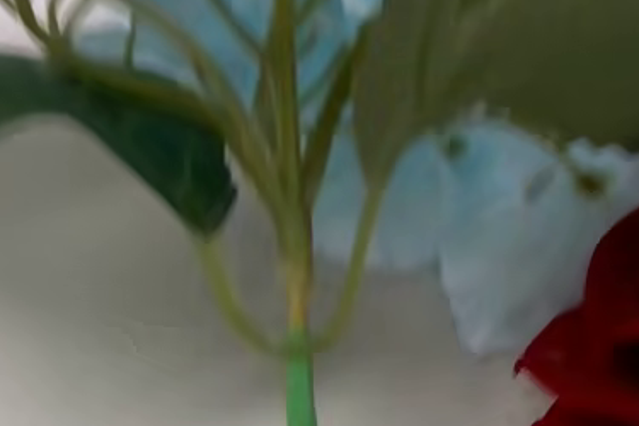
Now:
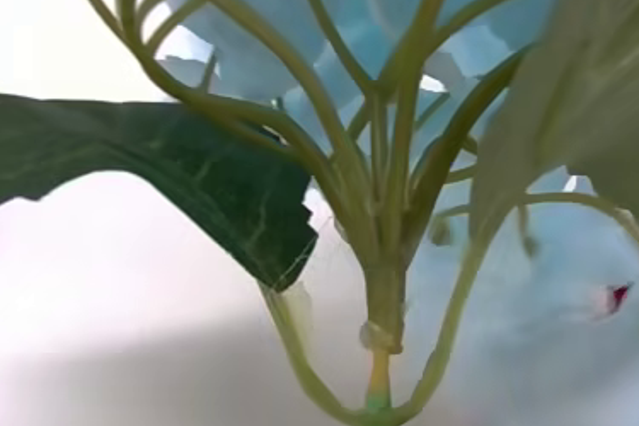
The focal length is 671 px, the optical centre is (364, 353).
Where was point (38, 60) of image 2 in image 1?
out of view
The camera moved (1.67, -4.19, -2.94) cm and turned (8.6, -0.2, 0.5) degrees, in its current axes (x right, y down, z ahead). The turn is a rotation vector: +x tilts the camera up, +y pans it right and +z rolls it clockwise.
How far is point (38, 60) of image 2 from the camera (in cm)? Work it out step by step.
Same point in image 1: out of view, so can't triangulate
Estimated depth ~ 22.3 cm
